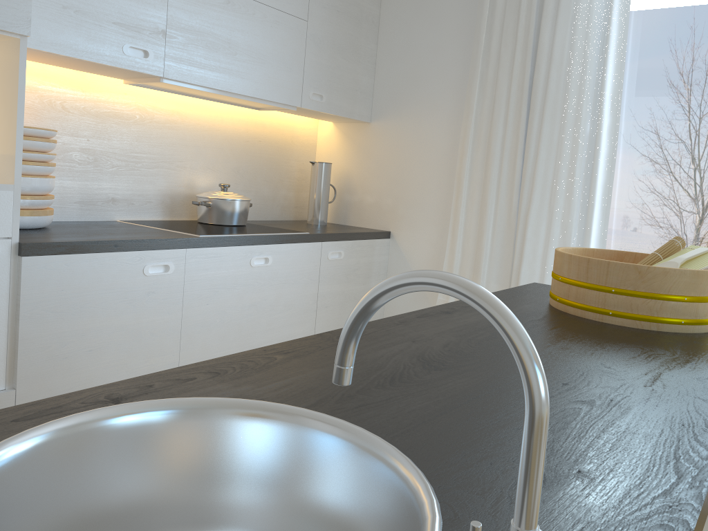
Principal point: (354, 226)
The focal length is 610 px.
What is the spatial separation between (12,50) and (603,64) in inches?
89.7

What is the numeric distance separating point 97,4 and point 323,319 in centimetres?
169

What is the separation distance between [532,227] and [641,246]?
48 cm

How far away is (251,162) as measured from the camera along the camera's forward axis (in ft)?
10.9

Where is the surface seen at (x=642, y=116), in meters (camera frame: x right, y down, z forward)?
(1.29, -0.49, 2.73)

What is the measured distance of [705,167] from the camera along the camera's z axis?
2.59 metres

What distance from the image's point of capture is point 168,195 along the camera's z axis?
2.91 m

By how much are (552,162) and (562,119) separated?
0.20 m

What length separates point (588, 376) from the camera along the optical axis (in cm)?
93

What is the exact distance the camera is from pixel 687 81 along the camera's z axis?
103 inches

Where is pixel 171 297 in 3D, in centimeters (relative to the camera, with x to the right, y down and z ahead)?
(-68, 26, 226)

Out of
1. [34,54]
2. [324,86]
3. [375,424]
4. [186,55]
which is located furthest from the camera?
[324,86]

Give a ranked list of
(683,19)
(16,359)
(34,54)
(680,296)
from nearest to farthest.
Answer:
(680,296) < (16,359) < (34,54) < (683,19)

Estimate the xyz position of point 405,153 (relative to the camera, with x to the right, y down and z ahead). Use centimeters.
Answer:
(28, -40, 336)

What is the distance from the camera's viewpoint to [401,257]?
3.38 metres

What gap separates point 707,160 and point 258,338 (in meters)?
2.06

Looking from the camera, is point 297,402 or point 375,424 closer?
point 375,424

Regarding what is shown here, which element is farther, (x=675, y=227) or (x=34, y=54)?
(x=675, y=227)

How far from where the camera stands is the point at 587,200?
108 inches

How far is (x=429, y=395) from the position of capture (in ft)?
2.58

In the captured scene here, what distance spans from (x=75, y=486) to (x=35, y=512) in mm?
45

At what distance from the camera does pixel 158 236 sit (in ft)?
7.46

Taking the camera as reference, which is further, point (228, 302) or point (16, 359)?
point (228, 302)
